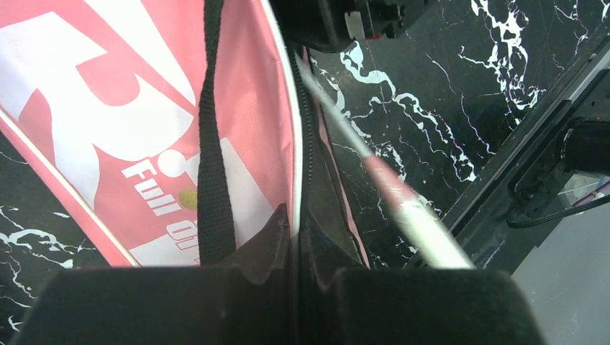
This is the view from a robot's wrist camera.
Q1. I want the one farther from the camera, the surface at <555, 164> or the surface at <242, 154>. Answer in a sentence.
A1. Between the surface at <242, 154> and the surface at <555, 164>, the one that lies farther from the camera is the surface at <555, 164>.

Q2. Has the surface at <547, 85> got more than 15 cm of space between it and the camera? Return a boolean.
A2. true

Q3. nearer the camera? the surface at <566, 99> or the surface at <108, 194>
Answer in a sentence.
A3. In the comparison between the surface at <566, 99> and the surface at <108, 194>, the closer to the camera is the surface at <108, 194>.

